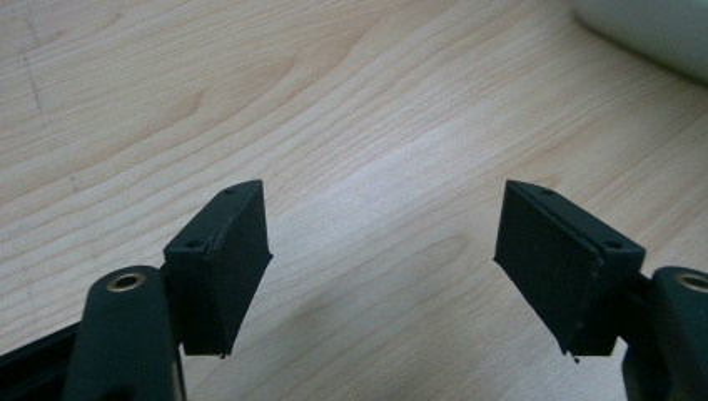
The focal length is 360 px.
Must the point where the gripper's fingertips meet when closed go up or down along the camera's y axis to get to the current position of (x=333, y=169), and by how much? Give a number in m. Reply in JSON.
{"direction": "up", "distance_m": 0.020}

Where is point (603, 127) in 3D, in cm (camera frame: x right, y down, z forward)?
(11.2, -3.3, 16.1)

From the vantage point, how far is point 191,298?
0.070 meters

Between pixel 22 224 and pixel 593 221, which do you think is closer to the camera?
pixel 593 221

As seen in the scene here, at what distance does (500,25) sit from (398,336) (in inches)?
7.19

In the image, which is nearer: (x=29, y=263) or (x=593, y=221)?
(x=593, y=221)

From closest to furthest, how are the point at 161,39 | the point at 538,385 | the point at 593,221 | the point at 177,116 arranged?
the point at 593,221, the point at 538,385, the point at 177,116, the point at 161,39

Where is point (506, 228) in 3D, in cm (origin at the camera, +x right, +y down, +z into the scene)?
(4.1, 0.7, 9.8)

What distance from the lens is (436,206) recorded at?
0.140m

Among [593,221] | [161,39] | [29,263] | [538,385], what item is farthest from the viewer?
[161,39]

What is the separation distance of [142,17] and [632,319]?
0.869 feet

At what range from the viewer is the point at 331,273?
0.126 m

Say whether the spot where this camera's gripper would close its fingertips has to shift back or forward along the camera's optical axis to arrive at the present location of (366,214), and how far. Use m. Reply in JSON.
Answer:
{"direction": "forward", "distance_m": 0.025}

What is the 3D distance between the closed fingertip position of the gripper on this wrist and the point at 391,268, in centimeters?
2.1

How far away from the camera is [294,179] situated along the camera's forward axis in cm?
14.7

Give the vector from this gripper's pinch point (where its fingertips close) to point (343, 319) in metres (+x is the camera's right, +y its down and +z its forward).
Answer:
(-0.013, 0.031, 0.003)

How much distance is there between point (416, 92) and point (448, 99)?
1.5 cm

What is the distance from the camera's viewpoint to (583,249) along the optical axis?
71 millimetres

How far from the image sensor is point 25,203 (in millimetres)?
143

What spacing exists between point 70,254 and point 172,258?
0.093m

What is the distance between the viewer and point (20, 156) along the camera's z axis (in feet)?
0.511

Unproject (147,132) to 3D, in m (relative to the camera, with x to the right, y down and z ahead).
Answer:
(-0.093, -0.031, 0.162)

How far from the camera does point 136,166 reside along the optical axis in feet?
0.499

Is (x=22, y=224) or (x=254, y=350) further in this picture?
(x=22, y=224)

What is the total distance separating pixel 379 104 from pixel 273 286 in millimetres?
97

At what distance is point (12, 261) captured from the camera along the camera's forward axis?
12.9cm

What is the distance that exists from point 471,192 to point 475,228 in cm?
1.6
